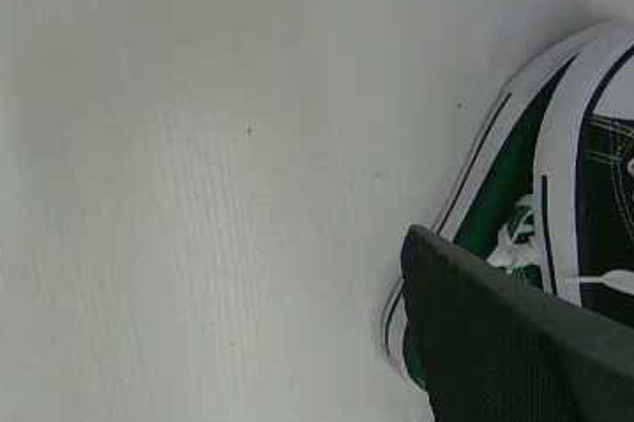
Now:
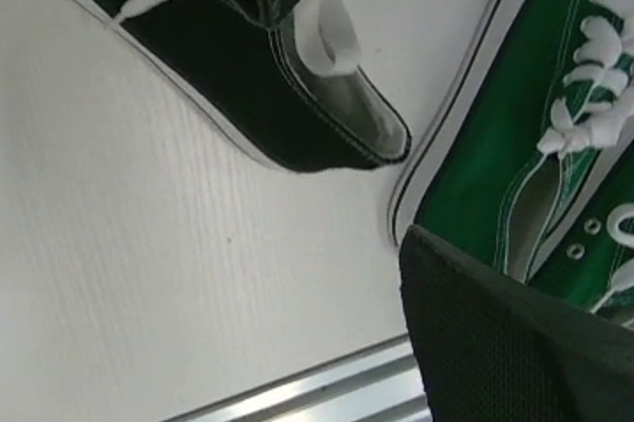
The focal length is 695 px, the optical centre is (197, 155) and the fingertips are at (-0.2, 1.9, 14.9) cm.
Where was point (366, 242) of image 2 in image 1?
[359, 350]
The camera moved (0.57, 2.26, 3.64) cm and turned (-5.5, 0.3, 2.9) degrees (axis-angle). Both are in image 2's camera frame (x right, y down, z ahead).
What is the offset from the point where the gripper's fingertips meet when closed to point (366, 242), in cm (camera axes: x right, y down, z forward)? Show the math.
Match in image 1: (359, 350)
Lens distortion: small
With the camera's turn undone = (359, 350) rotated by (5.5, -0.3, -2.9) degrees = (360, 271)
Shift in y = 271 - 242 = 29 px
Pixels from centre = 271 - 155 = 116 px
Depth = (focal length · move down - pixels from centre · move ahead) / shift = (695 · 2.26 - 116 · 3.64) / 29 = (1570.7 - 422.24) / 29 = 1148.46 / 29 = 39.6 cm
Right of the camera = (x - centre x) · depth / focal length = (366 - 197) · 39.6 / 695 = 9.6 cm
Down from the camera = (y - centre y) · depth / focal length = (242 - 155) · 39.6 / 695 = 5.0 cm
Offset = (right, down, depth) - fingertips = (9.6, 5.0, 39.6) - (-0.2, 1.9, 14.9) = (9.8, 3.1, 24.7) cm
Would the fingertips close on that exact spot? no
